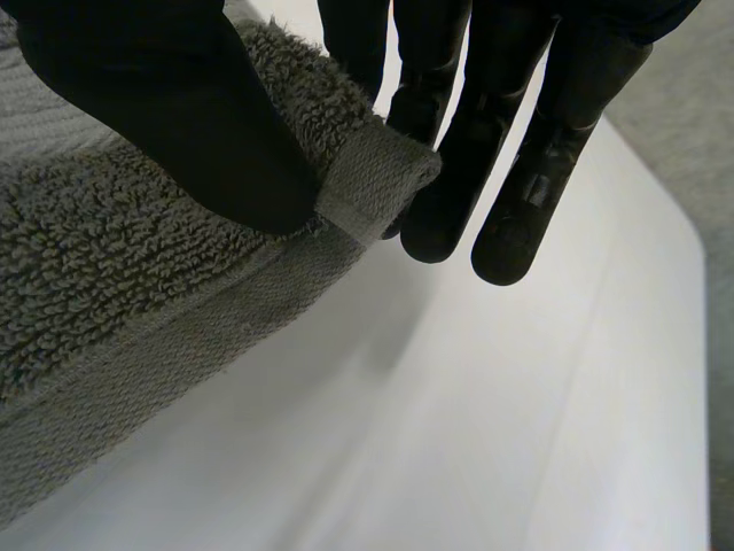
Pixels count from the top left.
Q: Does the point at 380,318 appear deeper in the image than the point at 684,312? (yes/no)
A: no
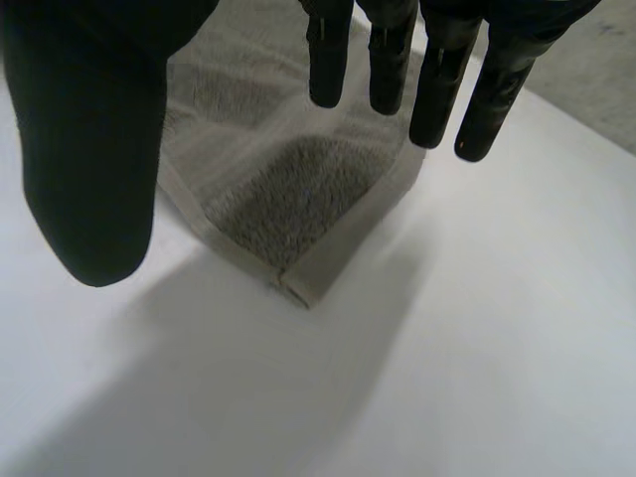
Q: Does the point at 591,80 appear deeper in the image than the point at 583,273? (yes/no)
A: yes
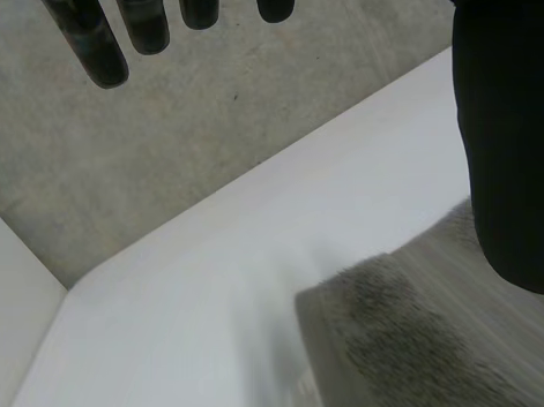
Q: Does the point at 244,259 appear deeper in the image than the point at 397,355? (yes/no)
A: yes
